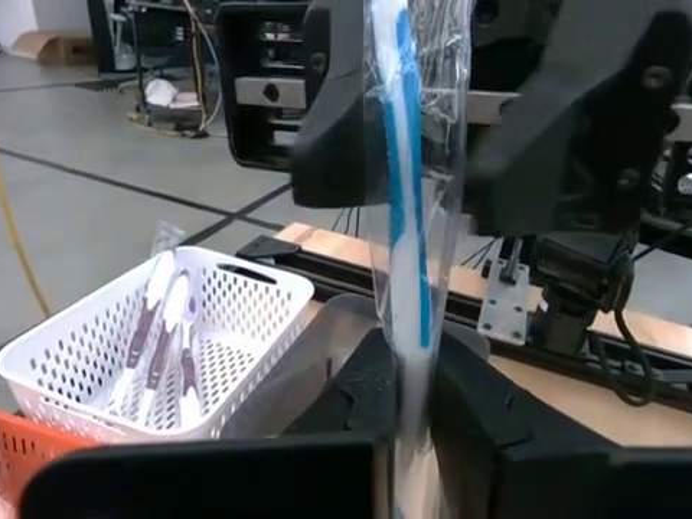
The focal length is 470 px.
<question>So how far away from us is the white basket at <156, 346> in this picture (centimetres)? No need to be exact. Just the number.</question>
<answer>37</answer>
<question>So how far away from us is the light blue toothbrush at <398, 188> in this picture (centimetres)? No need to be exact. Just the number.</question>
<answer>8</answer>
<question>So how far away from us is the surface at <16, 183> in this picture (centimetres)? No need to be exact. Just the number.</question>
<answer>277</answer>
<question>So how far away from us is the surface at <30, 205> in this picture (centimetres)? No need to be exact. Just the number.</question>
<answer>255</answer>
